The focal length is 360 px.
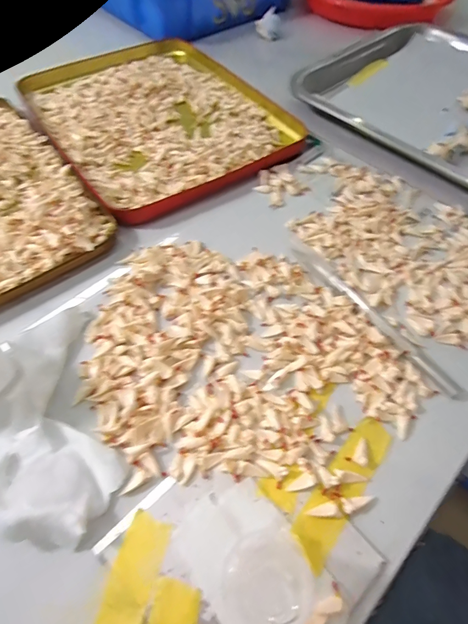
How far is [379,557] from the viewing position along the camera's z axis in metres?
0.168

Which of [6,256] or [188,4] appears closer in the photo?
[6,256]

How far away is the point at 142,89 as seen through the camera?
371 millimetres

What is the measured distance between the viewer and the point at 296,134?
1.125 ft

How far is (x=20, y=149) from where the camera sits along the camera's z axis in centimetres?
30.9

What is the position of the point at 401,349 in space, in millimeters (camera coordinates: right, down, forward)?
(103, 23, 222)

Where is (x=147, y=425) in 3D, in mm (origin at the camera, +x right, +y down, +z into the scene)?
(-47, 61, 195)

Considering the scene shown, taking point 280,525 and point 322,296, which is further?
point 322,296

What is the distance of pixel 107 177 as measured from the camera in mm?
300

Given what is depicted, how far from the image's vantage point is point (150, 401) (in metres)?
0.201

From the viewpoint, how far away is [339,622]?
15.2 cm

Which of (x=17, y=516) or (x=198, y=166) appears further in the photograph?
(x=198, y=166)

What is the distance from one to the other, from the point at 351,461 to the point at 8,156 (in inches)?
13.73

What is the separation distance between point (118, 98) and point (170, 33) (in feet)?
0.512

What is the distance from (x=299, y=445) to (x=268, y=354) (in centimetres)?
5.7

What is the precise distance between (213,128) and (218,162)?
69mm

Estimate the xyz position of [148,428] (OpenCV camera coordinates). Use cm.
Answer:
(-4.6, 6.2, 19.5)

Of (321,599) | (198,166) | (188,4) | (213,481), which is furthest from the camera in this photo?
(188,4)

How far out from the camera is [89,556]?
166 mm

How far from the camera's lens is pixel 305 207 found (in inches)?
11.84

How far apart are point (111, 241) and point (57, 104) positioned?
20.4 cm

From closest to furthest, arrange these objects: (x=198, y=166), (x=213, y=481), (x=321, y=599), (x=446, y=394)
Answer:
(x=321, y=599), (x=213, y=481), (x=446, y=394), (x=198, y=166)

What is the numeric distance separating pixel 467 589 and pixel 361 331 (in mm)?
251
